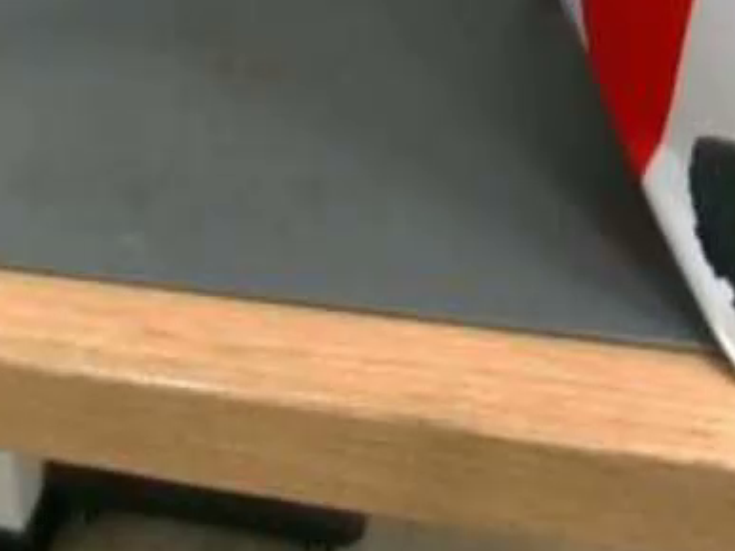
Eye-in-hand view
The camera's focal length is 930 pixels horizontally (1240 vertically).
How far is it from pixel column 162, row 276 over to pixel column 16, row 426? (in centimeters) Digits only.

5.4

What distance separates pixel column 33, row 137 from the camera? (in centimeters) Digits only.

33.3

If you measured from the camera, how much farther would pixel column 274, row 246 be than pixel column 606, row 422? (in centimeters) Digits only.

4.1

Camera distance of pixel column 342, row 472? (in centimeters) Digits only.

25.6

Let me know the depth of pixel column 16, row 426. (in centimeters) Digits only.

26.4

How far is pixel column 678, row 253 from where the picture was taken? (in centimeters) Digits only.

26.8

